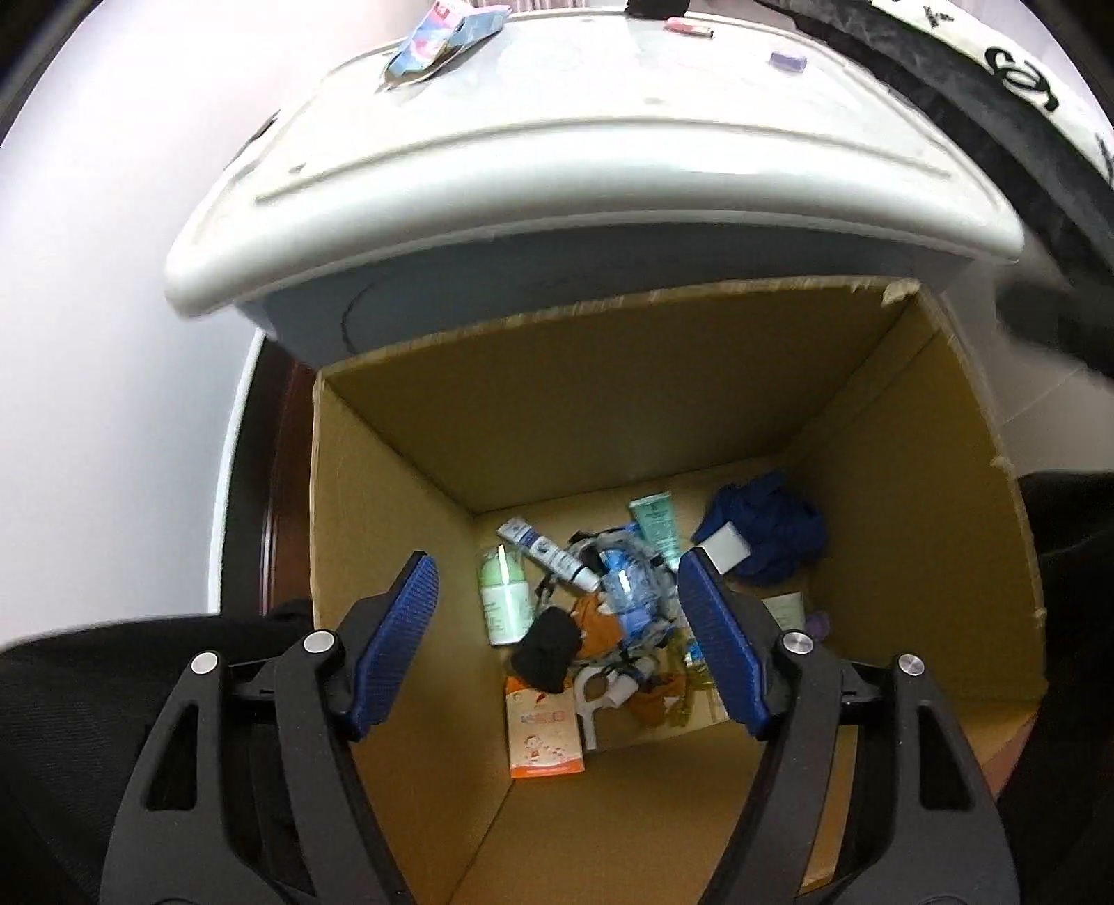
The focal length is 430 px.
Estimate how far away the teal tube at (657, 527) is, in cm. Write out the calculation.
Physical size ≈ 8.0 cm
Opposite edges: (647, 495), (670, 568)
Size in the image = √((670 - 647)² + (568 - 495)²) = 77 px
Depth = focal length × physical size / size in the image = 430 × 8.0 / 77 = 44.7 cm
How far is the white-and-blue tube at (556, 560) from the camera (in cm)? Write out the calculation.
Physical size ≈ 12.1 cm
Opposite edges: (504, 523), (599, 592)
Size in the image = √((599 - 504)² + (592 - 523)²) = 117 px
Depth = focal length × physical size / size in the image = 430 × 12.1 / 117 = 44.5 cm
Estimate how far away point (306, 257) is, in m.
0.156
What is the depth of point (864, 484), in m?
0.290
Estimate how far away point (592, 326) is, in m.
0.194
